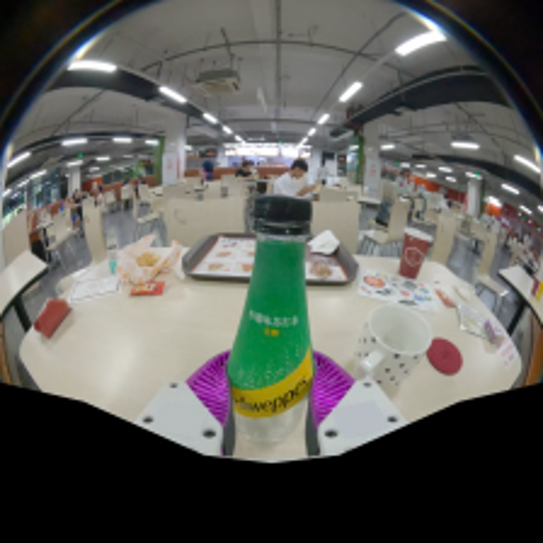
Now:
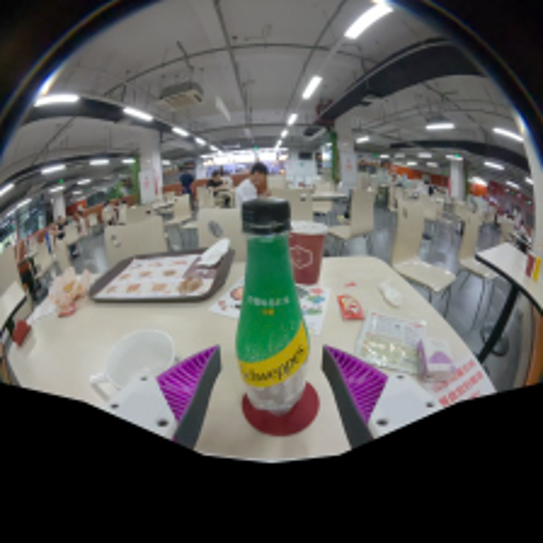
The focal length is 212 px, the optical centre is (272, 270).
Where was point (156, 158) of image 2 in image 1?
[181, 142]
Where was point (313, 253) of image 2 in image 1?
[423, 255]
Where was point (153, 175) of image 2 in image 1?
[177, 159]
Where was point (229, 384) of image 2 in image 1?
hidden
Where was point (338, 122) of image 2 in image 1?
[366, 127]
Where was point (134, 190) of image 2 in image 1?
[155, 171]
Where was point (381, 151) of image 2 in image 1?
[403, 160]
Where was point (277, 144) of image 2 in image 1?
[302, 141]
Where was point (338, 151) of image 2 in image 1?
[364, 156]
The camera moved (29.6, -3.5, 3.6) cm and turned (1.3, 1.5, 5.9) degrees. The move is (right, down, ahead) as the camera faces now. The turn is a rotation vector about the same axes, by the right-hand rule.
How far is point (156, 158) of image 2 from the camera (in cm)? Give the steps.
Same point in image 1: (181, 142)
Lens distortion: too large to triangulate
Depth by eye ≈ 537.4 cm
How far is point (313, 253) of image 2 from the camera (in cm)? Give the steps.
Same point in image 1: (423, 255)
Lens distortion: too large to triangulate
Depth by eye ≈ 43.1 cm
